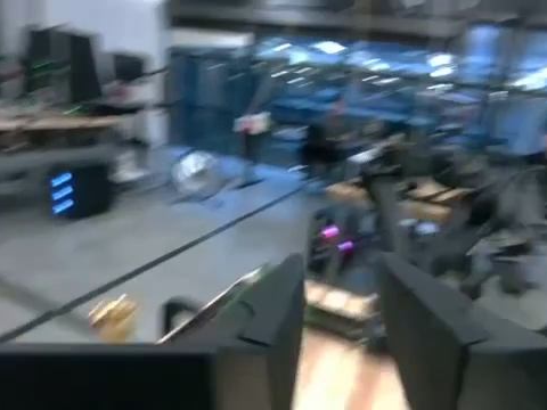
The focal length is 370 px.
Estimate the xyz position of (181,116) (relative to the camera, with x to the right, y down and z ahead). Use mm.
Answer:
(-1025, -998, 4295)

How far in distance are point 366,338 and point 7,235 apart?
10.373ft

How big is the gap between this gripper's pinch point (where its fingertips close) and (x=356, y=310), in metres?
0.900

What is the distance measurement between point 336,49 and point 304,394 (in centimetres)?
349.9

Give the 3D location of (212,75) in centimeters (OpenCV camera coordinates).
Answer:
(-64.7, -139.5, 406.7)

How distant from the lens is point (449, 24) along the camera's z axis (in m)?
3.151

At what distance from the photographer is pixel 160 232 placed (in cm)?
342.6

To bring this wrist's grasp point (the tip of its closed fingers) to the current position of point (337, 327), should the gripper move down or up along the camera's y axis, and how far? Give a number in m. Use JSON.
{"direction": "down", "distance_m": 0.273}

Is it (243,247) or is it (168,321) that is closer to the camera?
(168,321)

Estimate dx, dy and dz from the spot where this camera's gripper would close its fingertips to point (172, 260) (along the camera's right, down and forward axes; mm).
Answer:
(-797, 410, 2842)

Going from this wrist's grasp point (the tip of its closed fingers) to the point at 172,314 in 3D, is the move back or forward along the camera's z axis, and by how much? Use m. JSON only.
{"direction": "forward", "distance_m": 0.703}

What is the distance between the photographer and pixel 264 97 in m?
3.941

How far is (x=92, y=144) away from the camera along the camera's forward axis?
137.09 inches

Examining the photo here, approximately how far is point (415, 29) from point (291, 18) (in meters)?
1.211

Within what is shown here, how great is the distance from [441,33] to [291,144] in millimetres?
1785

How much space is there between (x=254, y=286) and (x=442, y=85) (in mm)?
3723

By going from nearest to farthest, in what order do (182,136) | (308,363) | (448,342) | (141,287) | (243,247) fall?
(448,342) < (308,363) < (141,287) < (243,247) < (182,136)

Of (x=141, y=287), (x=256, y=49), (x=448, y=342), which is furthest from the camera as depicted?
(x=256, y=49)

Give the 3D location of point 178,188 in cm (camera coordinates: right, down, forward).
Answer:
(-106.8, -18.7, 431.7)

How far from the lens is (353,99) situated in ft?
11.810

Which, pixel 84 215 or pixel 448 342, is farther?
pixel 84 215

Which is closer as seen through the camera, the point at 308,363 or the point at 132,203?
the point at 308,363

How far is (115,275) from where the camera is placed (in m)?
2.636

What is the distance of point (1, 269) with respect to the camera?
8.328 feet

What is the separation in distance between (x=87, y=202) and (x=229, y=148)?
59.86 inches

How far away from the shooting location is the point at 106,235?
327.0cm

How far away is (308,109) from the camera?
3.797 m
